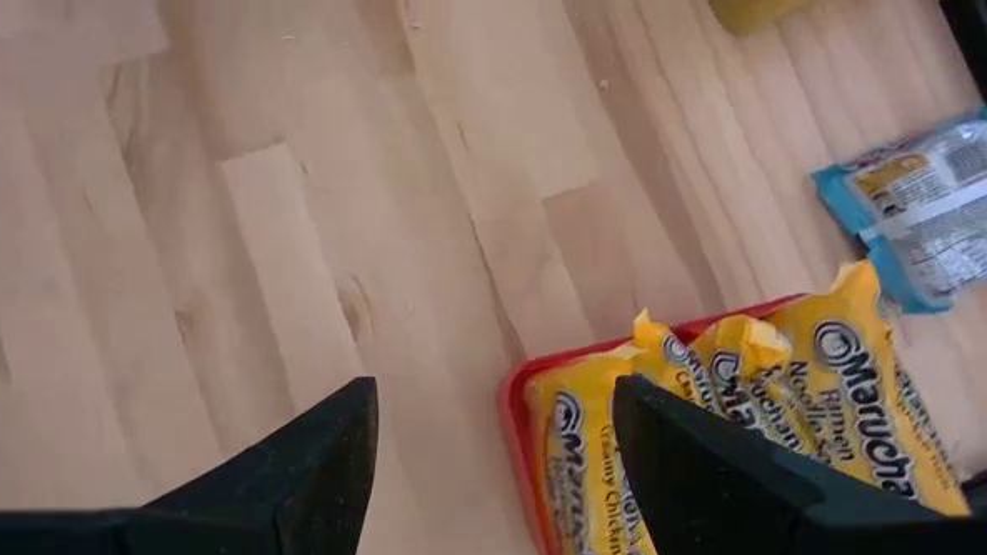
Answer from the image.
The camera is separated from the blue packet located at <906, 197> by 0.336 m.
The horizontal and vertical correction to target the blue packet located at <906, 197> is 0.276 m right and 0.001 m up.
